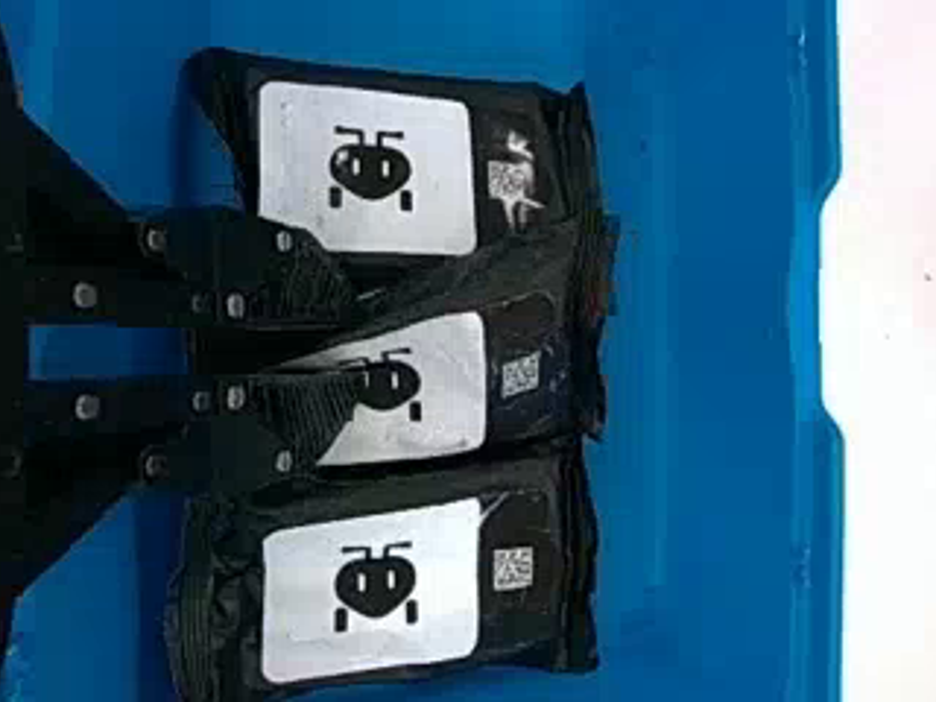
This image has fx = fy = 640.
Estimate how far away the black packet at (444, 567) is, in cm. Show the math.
Actual size ≈ 13.2 cm
Opposite edges: (175, 591), (594, 554)
Apparent size = √((594 - 175)² + (591 - 554)²) = 421 px
Depth = focal length × actual size / apparent size = 640 × 13.2 / 421 = 20.1 cm
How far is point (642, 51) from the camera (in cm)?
27.6
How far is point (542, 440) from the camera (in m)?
0.221
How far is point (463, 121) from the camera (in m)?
0.219
